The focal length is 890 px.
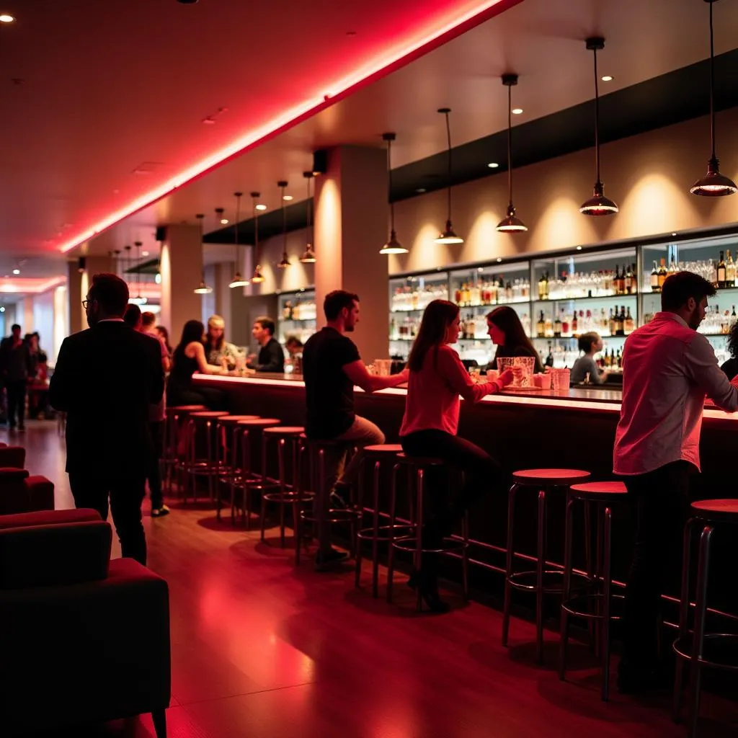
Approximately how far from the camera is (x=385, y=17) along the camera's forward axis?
531 centimetres

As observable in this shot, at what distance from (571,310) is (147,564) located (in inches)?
194

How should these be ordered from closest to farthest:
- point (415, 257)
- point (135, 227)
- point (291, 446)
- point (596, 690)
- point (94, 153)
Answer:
point (596, 690) < point (291, 446) < point (94, 153) < point (415, 257) < point (135, 227)

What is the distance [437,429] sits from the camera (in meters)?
4.54

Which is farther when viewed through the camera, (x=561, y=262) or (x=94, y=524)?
(x=561, y=262)

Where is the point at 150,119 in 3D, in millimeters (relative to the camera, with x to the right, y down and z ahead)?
(-1822, -2082, 7477)

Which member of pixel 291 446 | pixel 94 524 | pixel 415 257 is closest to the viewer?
pixel 94 524

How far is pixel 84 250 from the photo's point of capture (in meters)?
15.6

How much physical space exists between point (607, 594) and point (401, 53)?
3.98 m

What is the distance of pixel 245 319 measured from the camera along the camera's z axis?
1744 centimetres

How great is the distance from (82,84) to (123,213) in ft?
20.3

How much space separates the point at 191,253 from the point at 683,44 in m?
8.48

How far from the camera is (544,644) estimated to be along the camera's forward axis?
4086 mm

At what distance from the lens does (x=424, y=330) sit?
15.0 ft

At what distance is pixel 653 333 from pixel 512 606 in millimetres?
1906

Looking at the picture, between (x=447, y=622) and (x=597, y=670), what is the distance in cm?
89

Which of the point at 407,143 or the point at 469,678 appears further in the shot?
the point at 407,143

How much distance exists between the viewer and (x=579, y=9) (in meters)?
4.68

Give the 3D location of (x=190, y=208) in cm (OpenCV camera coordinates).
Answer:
(-222, -199, 1112)

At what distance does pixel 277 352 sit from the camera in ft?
32.6

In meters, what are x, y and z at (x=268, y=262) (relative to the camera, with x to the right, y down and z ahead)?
(-1.67, -1.77, 14.88)

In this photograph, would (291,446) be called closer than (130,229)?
Yes

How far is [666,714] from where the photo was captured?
10.7 feet
